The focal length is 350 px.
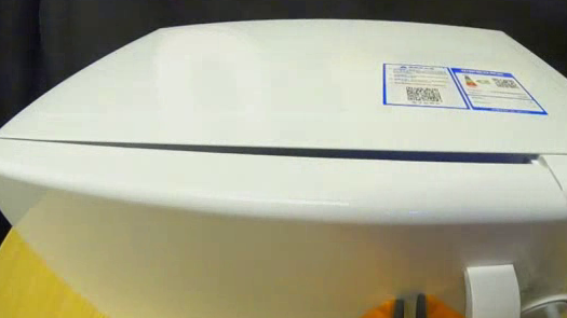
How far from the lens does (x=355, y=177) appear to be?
111 mm

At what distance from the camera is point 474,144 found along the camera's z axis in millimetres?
114

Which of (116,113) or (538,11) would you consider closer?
(116,113)

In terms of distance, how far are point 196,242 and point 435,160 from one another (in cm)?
9.9

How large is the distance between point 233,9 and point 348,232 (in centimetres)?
52.7

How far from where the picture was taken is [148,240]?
14.2cm

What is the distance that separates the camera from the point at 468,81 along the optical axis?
16.4 cm

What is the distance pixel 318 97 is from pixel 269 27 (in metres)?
0.170

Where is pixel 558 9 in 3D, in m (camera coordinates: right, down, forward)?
(0.380, -0.264, 0.341)

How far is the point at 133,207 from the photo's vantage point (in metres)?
0.127

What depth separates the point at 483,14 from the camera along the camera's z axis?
400mm

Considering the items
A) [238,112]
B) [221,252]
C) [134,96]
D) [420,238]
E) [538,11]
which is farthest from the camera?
[538,11]

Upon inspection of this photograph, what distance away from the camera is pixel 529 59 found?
0.194m

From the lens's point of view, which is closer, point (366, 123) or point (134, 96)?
point (366, 123)

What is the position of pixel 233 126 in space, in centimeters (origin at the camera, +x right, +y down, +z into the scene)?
(-2.2, -1.5, 14.5)

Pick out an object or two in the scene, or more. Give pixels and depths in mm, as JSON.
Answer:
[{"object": "white microwave", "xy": [323, 191], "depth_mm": 108}]

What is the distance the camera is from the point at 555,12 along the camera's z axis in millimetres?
347

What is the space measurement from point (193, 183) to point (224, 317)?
0.116 metres
